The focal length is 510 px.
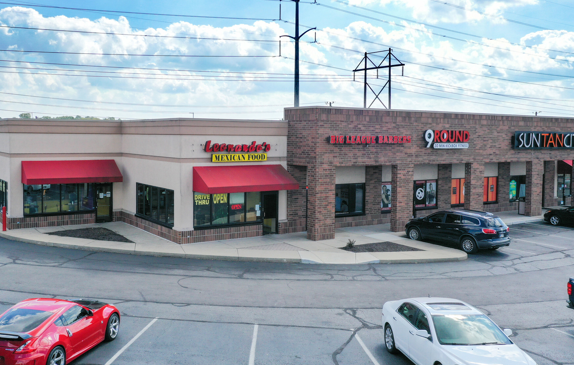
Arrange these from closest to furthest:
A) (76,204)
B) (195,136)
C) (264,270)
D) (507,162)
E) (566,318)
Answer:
(566,318)
(264,270)
(195,136)
(76,204)
(507,162)

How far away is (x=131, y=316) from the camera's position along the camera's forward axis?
13.8 metres

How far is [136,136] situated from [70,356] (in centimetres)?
1838

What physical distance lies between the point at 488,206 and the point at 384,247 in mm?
14321

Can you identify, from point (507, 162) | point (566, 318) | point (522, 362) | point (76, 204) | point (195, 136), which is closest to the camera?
point (522, 362)

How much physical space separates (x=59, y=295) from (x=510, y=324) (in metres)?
13.2

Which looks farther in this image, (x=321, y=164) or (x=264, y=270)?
(x=321, y=164)

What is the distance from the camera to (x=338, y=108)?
81.6 ft

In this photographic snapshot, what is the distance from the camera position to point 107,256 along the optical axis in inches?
837

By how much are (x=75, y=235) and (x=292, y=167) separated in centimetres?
1137

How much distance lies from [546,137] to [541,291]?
20.4 metres

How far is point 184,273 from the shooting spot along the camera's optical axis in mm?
18632

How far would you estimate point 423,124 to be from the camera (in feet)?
93.4

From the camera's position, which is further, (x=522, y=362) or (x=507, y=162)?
(x=507, y=162)

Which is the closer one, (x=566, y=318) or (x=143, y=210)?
(x=566, y=318)

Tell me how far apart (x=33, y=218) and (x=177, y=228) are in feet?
30.4

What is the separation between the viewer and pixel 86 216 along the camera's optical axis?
93.3 feet

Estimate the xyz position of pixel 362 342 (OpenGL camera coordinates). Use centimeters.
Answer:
(181, -384, -1215)

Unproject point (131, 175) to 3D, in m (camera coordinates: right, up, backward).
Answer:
(-8.63, 0.37, -28.20)

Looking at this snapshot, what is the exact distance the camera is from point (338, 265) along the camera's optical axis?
68.0ft

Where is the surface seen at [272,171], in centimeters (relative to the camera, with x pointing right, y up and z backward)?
(-72, 53, -2529)

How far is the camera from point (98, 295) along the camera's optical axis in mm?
15737

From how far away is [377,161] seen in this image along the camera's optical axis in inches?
1049
